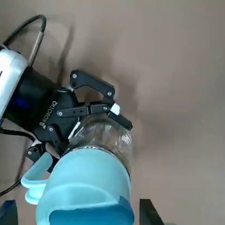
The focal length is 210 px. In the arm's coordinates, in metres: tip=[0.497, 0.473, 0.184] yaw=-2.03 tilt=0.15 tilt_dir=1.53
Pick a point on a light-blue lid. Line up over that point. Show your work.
Light-blue lid: at (82, 206)
Going straight down, the gripper lands at: (79, 201)
Gap right in the picture: about 0.007 m
Gap up in the picture: about 0.012 m (as if seen from straight overhead; perspective puts the point's pixel below the landing spot)
Picture right, in the arm's axes = (cos(yaw), sin(yaw)) = (cos(-2.03), sin(-2.03)) = (-0.443, -0.896)
Picture up, in the arm's axes = (-sin(yaw), cos(yaw)) = (0.896, -0.443)
Move = gap right * picture right + gap up * picture up = 0.007 * (-0.443, -0.896) + 0.012 * (0.896, -0.443) = (0.008, -0.012) m
Goal = tip + move = (0.497, 0.473) + (0.008, -0.012) = (0.505, 0.461) m
Distance to move = sqrt(0.008^2 + (-0.012)^2) = 0.014 m
Lined up to begin with (within 0.02 m)? 0.014 < 0.02, so yes
